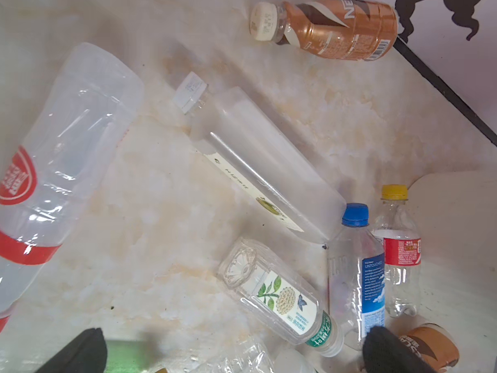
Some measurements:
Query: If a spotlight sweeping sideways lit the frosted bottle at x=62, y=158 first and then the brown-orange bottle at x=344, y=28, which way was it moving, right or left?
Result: right
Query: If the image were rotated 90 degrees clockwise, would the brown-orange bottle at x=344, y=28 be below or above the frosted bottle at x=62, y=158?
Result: below
